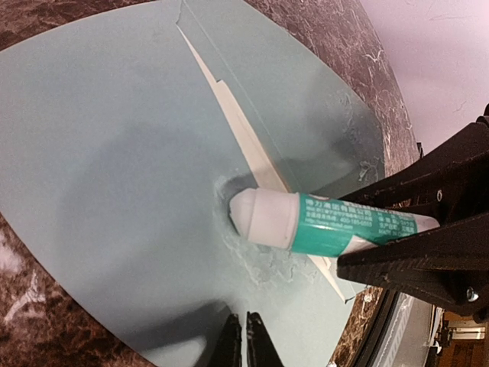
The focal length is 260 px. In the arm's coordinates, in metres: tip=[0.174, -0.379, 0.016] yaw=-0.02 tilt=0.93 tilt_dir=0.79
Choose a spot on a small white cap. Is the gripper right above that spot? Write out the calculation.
Small white cap: at (263, 214)
Spot straight below the gripper: (235, 320)
Offset right in the image: about -0.002 m
Offset up in the image: about 0.042 m
Image right, in the arm's axes = (cos(yaw), sin(yaw)) = (cos(-0.02), sin(-0.02)) = (1.000, -0.020)
Image up, in the arm's axes = (-sin(yaw), cos(yaw)) = (0.020, 1.000)
Move = offset right * image right + offset up * image up = -0.002 * (1.000, -0.020) + 0.042 * (0.020, 1.000) = (-0.001, 0.042) m
Target = tip + move = (0.174, -0.379) + (-0.001, 0.042) = (0.173, -0.337) m
Length of the move = sqrt((-0.001)^2 + 0.042^2) = 0.042 m
Lined up (within 0.02 m)? 0.042 >= 0.02, so no
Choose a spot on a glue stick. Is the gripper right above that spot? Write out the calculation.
Glue stick: at (302, 223)
Spot straight below the gripper: (235, 320)
Offset right in the image: about 0.006 m
Offset up in the image: about 0.038 m
Image right, in the arm's axes = (cos(yaw), sin(yaw)) = (cos(-0.02), sin(-0.02)) = (1.000, -0.020)
Image up, in the arm's axes = (-sin(yaw), cos(yaw)) = (0.020, 1.000)
Move = offset right * image right + offset up * image up = 0.006 * (1.000, -0.020) + 0.038 * (0.020, 1.000) = (0.007, 0.038) m
Target = tip + move = (0.174, -0.379) + (0.007, 0.038) = (0.181, -0.341) m
Length of the move = sqrt(0.007^2 + 0.038^2) = 0.039 m
Lined up (within 0.02 m)? 0.039 >= 0.02, so no
